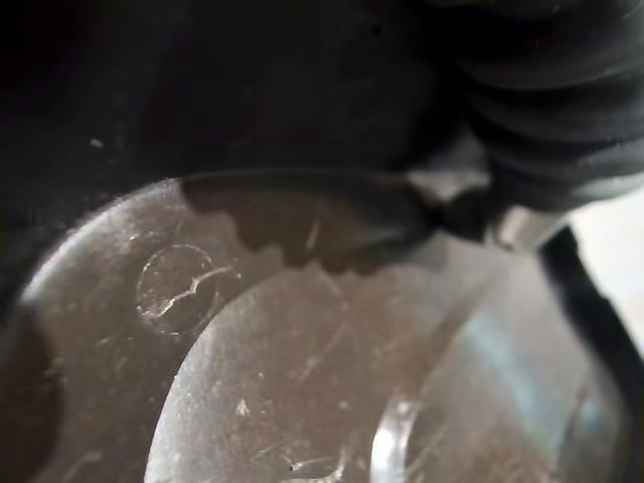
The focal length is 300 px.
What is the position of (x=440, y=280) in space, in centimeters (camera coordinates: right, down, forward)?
(4.3, 1.2, 11.8)

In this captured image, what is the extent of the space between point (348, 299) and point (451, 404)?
5.4cm

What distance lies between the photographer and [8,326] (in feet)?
0.236

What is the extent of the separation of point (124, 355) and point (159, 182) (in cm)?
4.6

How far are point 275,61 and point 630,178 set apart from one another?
0.079 metres

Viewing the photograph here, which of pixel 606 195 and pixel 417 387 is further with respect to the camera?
pixel 417 387

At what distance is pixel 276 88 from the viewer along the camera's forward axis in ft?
0.248

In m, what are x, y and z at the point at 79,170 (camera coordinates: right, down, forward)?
(-0.060, -0.019, 0.073)

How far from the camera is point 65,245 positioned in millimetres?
79

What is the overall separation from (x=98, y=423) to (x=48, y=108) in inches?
2.83

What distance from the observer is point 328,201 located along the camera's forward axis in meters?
0.102

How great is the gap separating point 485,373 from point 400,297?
0.045 meters

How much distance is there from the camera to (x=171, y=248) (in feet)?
0.272

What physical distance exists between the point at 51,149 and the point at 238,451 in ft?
0.276

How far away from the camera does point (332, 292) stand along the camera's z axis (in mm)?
101

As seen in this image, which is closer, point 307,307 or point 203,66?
point 203,66

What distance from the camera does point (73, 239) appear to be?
0.261 ft

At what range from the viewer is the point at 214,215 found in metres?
0.088

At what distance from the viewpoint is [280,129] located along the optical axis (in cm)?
8.4

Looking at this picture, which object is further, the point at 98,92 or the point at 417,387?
the point at 417,387

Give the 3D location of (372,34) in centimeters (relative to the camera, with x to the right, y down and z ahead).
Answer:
(1.0, -4.9, 6.9)
